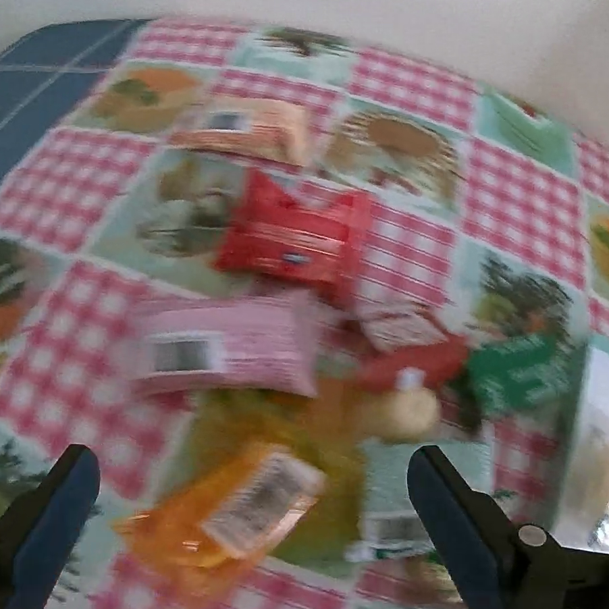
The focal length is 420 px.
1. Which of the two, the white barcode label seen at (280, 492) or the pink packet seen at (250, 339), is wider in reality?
pink packet
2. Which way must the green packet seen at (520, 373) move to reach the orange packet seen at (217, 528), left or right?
left
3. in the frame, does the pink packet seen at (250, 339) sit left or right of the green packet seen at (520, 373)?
left
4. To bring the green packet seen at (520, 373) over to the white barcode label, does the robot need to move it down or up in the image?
down
